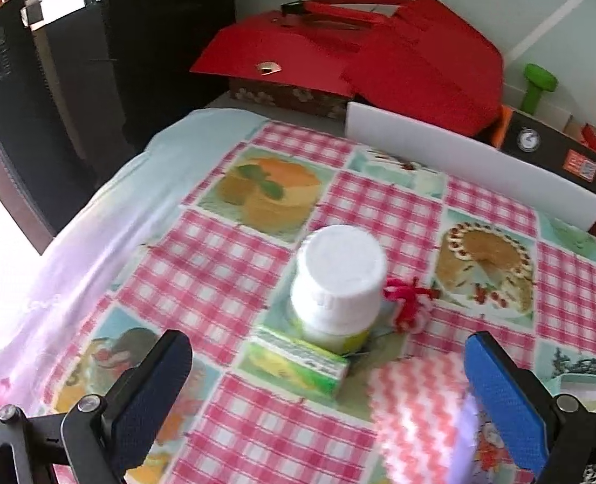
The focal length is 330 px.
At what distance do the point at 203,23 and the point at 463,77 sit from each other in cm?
49.0

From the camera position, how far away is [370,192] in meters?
0.346

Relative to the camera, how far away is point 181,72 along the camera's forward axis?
0.560 m

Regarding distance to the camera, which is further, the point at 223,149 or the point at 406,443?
the point at 223,149

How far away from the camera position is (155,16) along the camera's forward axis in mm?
439

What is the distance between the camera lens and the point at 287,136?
1.338ft

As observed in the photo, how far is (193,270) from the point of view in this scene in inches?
11.29

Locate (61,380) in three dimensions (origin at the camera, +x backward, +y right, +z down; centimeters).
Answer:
(-21.2, -20.6, 11.7)

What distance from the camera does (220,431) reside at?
0.680 feet

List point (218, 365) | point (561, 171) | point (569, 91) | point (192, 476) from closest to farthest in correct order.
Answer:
point (192, 476), point (218, 365), point (561, 171), point (569, 91)

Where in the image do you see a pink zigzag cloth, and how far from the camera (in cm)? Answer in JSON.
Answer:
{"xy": [413, 414], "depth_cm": 19.7}

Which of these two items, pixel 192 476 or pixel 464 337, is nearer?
pixel 192 476

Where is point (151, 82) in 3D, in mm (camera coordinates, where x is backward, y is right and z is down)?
(-530, -283, -299)

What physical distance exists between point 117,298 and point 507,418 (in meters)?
0.294

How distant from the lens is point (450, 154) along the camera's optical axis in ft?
1.292

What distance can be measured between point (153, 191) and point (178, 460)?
0.276 metres

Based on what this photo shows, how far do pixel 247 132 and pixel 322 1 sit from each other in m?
0.295

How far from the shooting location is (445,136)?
384 millimetres
